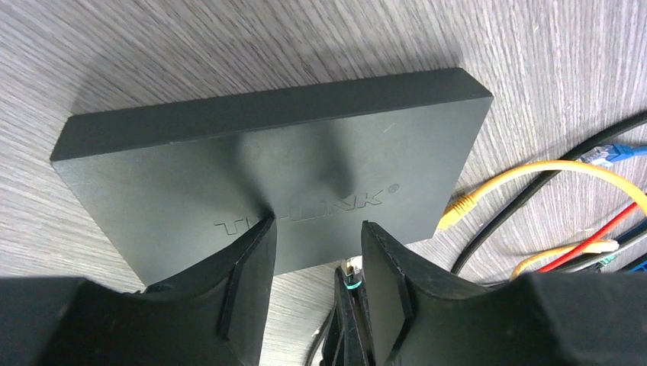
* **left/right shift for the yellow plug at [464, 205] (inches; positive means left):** -4
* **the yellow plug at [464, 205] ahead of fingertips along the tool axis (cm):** 5
